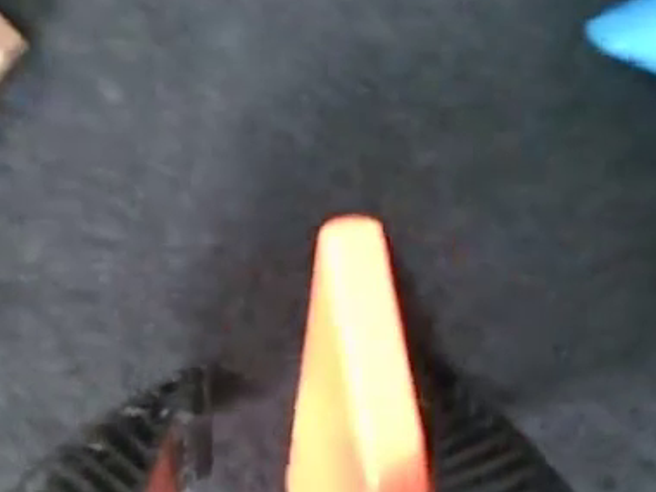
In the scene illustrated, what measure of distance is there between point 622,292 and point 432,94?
4.1 cm

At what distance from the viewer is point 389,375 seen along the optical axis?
101mm

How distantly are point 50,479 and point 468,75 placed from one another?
73 mm

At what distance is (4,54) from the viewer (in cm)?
8.8

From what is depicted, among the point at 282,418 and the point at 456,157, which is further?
the point at 282,418

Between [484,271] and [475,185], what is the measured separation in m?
0.014

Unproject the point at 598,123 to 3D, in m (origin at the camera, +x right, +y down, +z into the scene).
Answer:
(0.033, -0.015, 0.102)

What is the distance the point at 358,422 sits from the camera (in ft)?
0.323

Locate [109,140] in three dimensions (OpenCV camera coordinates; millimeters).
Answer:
(-28, -14, 101)

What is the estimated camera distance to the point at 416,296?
0.114 m

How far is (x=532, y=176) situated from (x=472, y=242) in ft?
0.039

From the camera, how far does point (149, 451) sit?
0.105 m

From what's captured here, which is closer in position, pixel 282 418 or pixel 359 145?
pixel 359 145

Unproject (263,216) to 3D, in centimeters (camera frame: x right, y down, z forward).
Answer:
(-0.9, -0.4, 10.7)

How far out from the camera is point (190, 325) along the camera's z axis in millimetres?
116

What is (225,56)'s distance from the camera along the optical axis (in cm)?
9.5

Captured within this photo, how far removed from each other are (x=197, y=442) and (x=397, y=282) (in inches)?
1.55

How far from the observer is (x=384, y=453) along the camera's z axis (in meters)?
0.097

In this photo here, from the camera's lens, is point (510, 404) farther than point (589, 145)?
Yes

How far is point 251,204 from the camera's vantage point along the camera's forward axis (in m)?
0.106

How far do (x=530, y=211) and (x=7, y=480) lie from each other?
9.8cm
